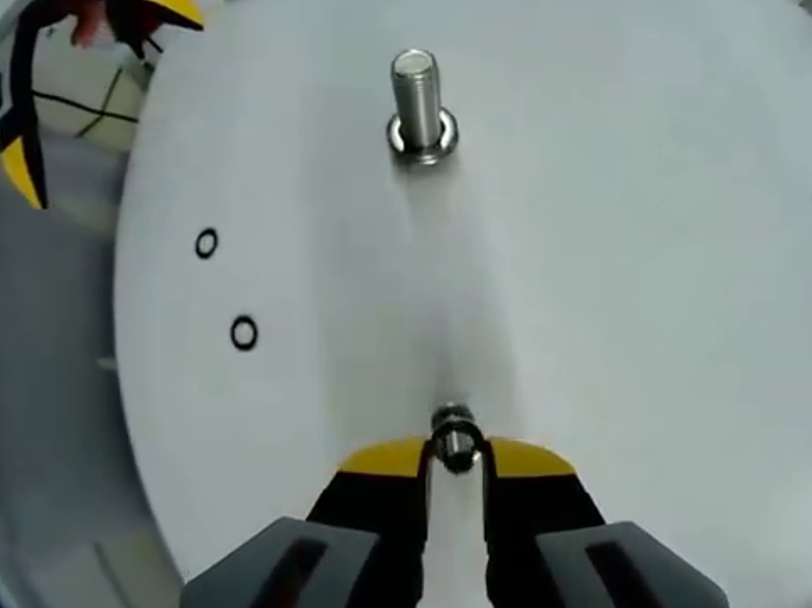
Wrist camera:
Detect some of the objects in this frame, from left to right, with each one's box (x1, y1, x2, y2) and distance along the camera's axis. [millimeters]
black rubber ring: [194, 228, 219, 260]; 176 mm
silver metal bolt: [387, 49, 457, 166]; 153 mm
silver metal bolt: [432, 404, 479, 475]; 123 mm

